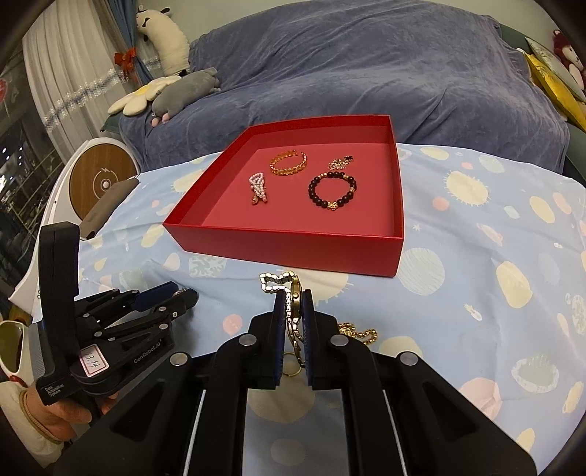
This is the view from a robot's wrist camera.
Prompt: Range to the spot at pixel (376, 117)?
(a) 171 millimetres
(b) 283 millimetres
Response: b

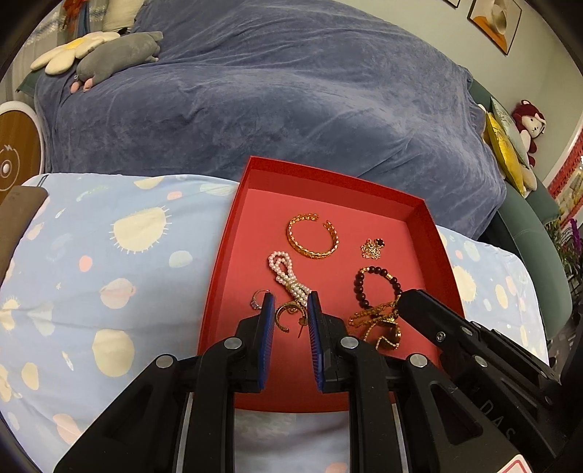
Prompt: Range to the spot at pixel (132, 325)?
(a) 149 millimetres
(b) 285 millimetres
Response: a

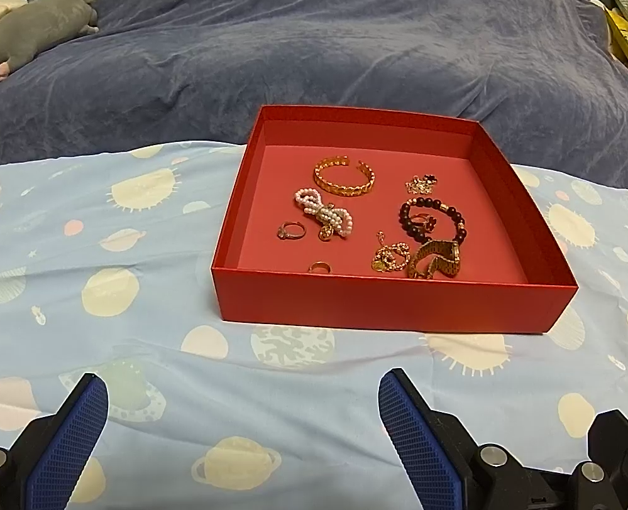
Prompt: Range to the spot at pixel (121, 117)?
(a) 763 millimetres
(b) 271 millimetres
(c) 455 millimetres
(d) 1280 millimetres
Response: a

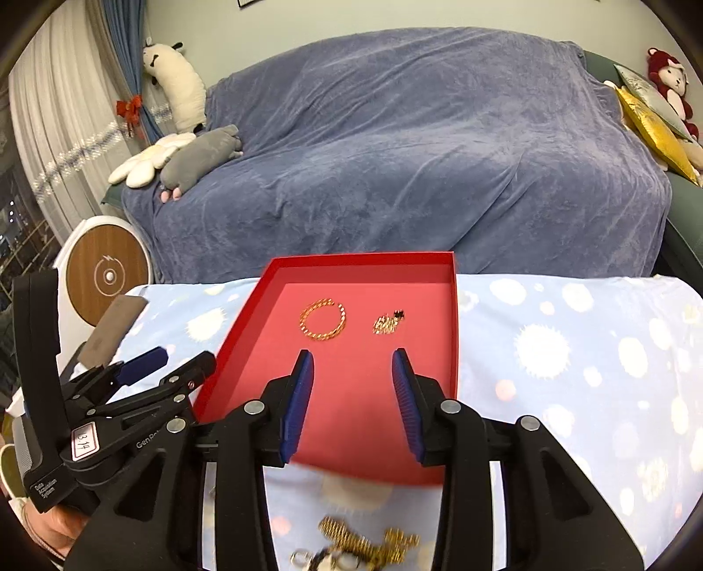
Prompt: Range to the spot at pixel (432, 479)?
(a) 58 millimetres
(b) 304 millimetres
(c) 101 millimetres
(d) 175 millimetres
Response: d

